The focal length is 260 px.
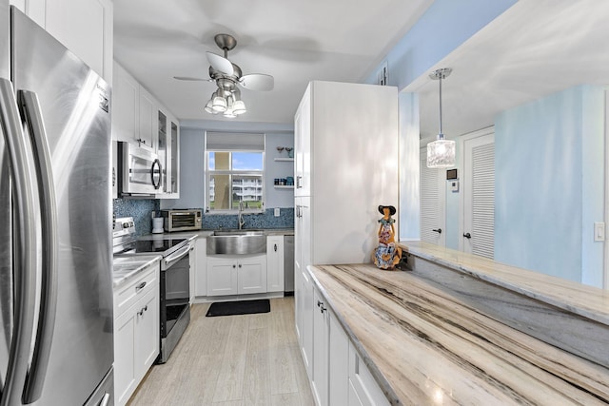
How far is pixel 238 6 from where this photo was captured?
1.53 m

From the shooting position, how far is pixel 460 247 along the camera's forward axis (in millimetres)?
3242

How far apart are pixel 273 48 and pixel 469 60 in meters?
1.29

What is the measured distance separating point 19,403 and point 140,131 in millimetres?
2431

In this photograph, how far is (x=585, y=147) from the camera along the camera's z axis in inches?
73.3

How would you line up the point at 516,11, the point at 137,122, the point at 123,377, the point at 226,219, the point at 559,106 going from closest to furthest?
the point at 516,11 < the point at 123,377 < the point at 559,106 < the point at 137,122 < the point at 226,219

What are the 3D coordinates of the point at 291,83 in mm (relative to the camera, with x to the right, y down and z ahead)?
(-122, -1143, 2516)

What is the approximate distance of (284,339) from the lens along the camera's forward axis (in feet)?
8.15

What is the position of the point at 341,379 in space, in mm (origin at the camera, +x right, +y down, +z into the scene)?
(152, 736, 1098)

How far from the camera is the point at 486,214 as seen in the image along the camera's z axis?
9.39 feet

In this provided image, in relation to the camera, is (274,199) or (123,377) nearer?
(123,377)

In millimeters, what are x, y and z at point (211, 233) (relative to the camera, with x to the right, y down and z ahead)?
(-1259, 413, 3582)

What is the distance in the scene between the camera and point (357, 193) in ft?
5.90

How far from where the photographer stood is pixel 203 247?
333 cm

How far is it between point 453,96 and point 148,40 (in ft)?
7.43

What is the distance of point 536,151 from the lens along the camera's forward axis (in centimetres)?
221

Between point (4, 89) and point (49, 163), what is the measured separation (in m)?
0.17

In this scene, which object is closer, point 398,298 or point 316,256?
point 398,298

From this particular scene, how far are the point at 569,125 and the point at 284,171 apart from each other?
3.14 metres

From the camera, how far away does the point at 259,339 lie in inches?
98.0

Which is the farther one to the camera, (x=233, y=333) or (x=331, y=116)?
(x=233, y=333)

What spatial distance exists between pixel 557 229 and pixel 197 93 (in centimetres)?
344

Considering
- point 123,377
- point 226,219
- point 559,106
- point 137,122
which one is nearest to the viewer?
point 123,377
